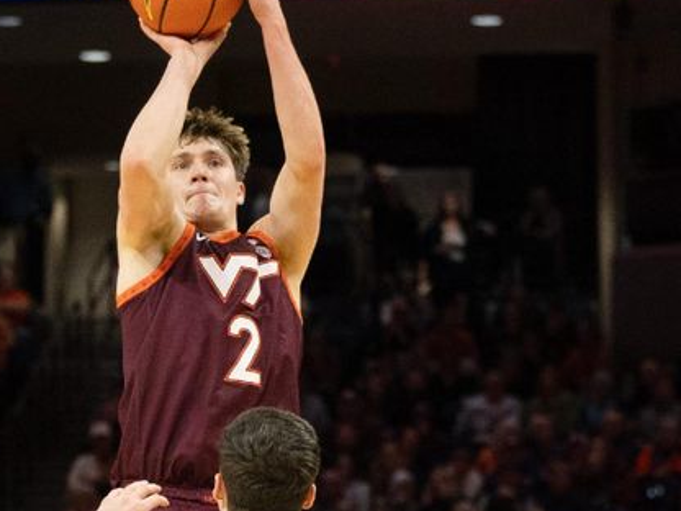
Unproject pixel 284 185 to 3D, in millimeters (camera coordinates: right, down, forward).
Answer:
(-161, -198, 6884)

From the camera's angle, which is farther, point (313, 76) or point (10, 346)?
point (313, 76)

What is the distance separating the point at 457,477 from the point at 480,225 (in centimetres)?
569

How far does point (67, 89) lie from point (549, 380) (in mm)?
10048

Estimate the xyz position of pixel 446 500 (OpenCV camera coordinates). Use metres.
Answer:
(0.79, 1.84, 18.19)

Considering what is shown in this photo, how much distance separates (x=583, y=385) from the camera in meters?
20.8

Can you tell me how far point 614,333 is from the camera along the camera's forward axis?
24.3 meters

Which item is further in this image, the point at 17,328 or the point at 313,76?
the point at 313,76

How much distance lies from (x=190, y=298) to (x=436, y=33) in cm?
1778

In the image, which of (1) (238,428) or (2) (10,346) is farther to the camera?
(2) (10,346)

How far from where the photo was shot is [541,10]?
2321cm

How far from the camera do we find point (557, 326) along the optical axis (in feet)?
70.4

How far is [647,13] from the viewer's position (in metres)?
24.0

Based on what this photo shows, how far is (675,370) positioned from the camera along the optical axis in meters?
21.8

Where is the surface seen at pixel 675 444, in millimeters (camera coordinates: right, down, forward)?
(2565, 1450, 18593)

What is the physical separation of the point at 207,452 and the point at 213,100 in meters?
20.8

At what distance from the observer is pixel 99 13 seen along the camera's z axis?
23059mm

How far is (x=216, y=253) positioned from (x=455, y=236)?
53.1 feet

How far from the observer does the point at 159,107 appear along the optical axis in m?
6.41

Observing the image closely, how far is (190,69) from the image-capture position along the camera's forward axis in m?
6.59

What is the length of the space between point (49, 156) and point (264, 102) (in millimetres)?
2783

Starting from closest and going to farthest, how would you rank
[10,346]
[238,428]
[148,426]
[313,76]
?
[238,428] < [148,426] < [10,346] < [313,76]

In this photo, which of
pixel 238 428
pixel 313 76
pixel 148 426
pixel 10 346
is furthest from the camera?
pixel 313 76
